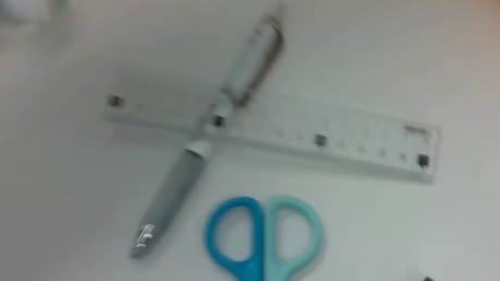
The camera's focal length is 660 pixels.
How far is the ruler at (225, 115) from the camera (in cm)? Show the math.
Physical size ≈ 15.9 cm
Opposite edges: (109, 94), (437, 155)
Size in the image = √((437 - 109)² + (155 - 94)²) = 334 px
Distance from the camera = focal length × physical size / size in the image = 660 × 15.9 / 334 = 31.4 cm
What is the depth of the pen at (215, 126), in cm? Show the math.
Physical size ≈ 15.0 cm
Opposite edges: (137, 258), (285, 10)
Size in the image = √((285 - 137)² + (258 - 10)²) = 289 px
Distance from the camera = focal length × physical size / size in the image = 660 × 15.0 / 289 = 34.3 cm
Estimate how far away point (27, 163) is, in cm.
32.2
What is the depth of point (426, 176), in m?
0.31
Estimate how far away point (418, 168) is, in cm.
31.3
